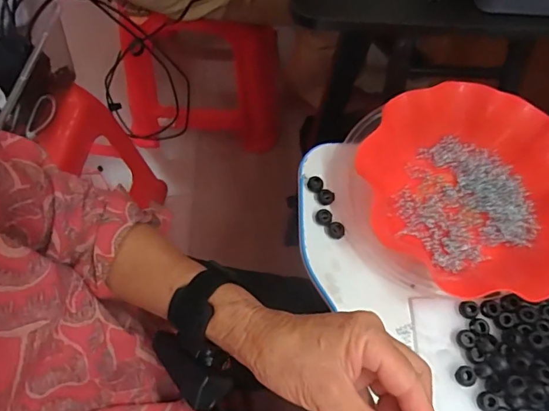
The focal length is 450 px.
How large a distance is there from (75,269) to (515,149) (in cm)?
45.9

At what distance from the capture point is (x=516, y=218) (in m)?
0.475

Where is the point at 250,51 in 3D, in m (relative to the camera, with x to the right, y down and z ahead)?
(-0.061, -0.388, 1.125)

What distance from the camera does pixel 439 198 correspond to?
0.495 metres

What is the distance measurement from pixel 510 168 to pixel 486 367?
0.215 m

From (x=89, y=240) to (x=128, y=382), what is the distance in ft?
0.420

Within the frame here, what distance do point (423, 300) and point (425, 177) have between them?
0.453 feet

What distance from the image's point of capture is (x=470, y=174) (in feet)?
1.635

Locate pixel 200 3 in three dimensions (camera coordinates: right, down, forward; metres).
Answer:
(-0.127, -0.344, 0.761)

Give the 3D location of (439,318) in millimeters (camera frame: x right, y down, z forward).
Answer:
(162, 111, 447)

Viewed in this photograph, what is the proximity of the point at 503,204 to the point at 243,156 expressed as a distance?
0.879 metres

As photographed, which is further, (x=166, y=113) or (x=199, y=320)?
(x=166, y=113)

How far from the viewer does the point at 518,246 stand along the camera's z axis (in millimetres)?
468

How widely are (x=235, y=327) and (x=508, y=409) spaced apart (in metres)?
0.273

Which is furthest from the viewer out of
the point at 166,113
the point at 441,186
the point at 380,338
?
the point at 166,113

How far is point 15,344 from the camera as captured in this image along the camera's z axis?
10.42 inches

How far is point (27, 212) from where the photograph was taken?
0.321m

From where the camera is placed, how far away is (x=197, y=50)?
4.653 feet

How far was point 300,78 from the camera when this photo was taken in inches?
46.88

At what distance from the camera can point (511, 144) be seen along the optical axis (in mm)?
499

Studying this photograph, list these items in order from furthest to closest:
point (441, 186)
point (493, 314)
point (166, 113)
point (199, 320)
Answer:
point (166, 113) → point (441, 186) → point (493, 314) → point (199, 320)

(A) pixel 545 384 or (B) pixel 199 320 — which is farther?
(A) pixel 545 384

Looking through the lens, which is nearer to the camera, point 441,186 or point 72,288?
point 72,288
